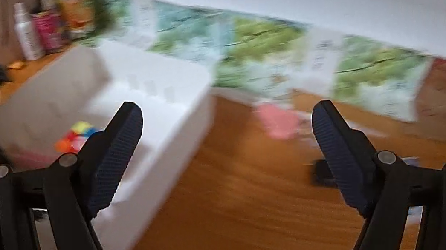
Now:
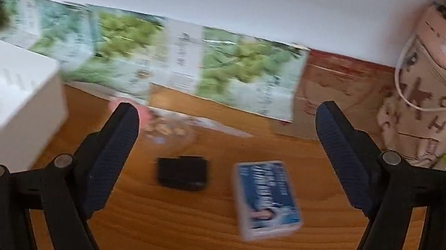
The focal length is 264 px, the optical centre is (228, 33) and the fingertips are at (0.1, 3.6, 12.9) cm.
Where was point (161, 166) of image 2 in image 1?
[320, 168]
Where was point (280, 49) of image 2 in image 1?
[408, 55]
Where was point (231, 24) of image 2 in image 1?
[372, 32]
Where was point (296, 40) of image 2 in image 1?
[423, 47]
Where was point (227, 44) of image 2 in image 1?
[365, 51]
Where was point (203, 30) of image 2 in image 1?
[344, 37]
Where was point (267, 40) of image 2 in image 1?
[399, 48]
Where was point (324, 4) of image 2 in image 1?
out of view
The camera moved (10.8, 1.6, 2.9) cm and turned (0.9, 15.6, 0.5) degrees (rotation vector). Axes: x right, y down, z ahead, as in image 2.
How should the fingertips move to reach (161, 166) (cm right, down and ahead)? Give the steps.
In image 1: (320, 168)
Lens distortion: too large to triangulate
Depth: about 25.8 cm
Right of the camera: about -7.3 cm
Down from the camera: about 14.8 cm
From the fingertips = (right, down, depth) - fingertips = (-7.3, 14.8, 25.8) - (0.1, 3.6, 12.9) = (-7.4, 11.2, 12.9) cm
Would the fingertips close on that exact spot? no
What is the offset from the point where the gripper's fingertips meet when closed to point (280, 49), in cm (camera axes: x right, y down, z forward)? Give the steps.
In image 1: (408, 55)
Lens distortion: too large to triangulate
Depth: about 37.9 cm
Right of the camera: about 7.7 cm
Down from the camera: about 2.3 cm
From the fingertips = (right, down, depth) - fingertips = (7.7, 2.3, 37.9) - (0.1, 3.6, 12.9) = (7.6, -1.3, 25.0) cm
Would the fingertips close on that exact spot? no
